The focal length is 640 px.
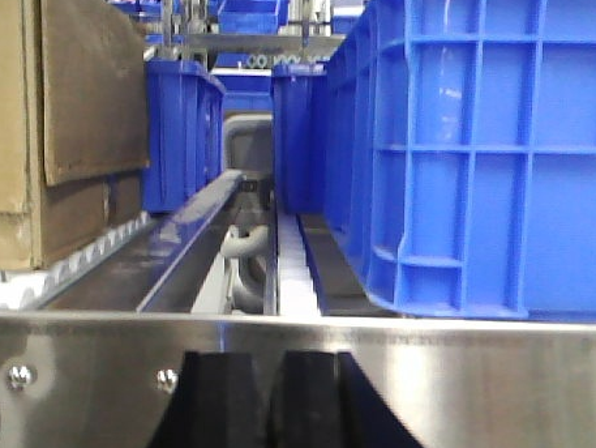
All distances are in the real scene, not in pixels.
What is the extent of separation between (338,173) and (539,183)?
28.2cm

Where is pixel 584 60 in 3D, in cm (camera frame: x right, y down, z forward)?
(12.8, -7.3, 29.9)

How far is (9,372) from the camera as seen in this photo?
0.257 m

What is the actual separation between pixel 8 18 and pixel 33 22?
1.5cm

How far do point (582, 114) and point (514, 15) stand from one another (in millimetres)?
57

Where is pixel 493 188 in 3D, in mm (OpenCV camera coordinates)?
(92, -17, 312)

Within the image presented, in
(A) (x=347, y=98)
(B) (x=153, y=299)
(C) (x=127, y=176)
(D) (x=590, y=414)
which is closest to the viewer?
(D) (x=590, y=414)

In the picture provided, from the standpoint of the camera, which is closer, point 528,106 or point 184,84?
point 528,106

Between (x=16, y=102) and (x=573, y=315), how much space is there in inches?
13.59

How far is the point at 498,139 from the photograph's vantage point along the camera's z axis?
30.8 cm

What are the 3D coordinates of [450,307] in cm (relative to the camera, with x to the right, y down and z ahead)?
(7.6, 4.2, 32.8)

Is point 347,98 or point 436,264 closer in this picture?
point 436,264

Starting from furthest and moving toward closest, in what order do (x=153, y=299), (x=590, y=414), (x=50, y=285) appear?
1. (x=50, y=285)
2. (x=153, y=299)
3. (x=590, y=414)

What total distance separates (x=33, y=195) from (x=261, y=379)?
229 millimetres

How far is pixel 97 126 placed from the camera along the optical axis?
51.8cm

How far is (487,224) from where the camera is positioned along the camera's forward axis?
0.311 m

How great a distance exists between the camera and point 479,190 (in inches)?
12.26

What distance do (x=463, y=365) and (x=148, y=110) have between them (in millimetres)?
532

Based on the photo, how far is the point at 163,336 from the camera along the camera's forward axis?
0.263 m

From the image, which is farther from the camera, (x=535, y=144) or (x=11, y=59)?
(x=11, y=59)

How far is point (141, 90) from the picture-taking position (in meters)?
0.679

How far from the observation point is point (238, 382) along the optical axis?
101mm

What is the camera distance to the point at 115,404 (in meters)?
0.262
